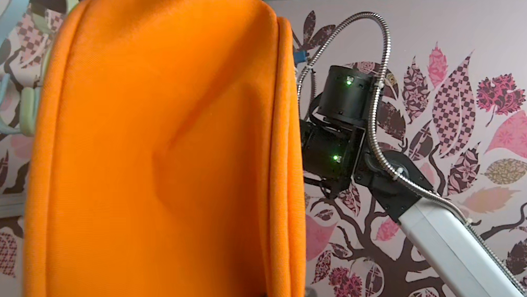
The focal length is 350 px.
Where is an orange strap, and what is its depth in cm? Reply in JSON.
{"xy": [167, 200], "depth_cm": 9.6}
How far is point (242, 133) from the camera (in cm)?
9.5
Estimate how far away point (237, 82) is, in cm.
9.8
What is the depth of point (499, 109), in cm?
74.0
